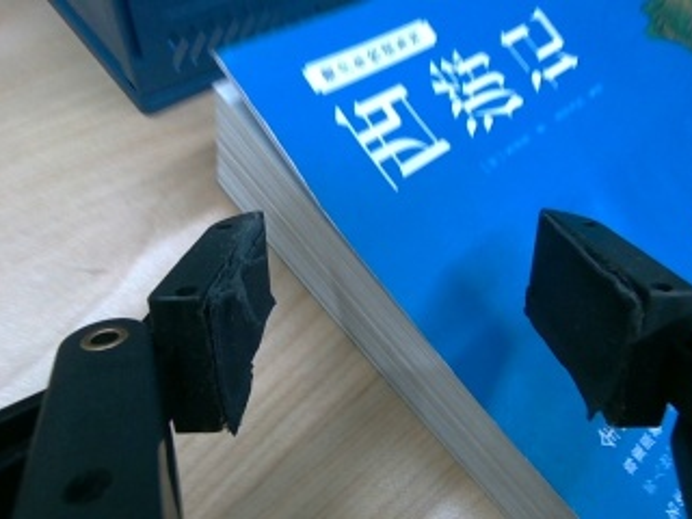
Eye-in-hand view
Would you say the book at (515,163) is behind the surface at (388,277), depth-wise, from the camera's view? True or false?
True
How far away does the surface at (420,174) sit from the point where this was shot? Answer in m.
0.12 meters
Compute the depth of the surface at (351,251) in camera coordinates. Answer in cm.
11 centimeters
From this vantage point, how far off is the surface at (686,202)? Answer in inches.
6 inches
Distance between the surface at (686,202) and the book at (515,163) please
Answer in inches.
2 inches
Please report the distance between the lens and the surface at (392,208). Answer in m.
0.12 meters
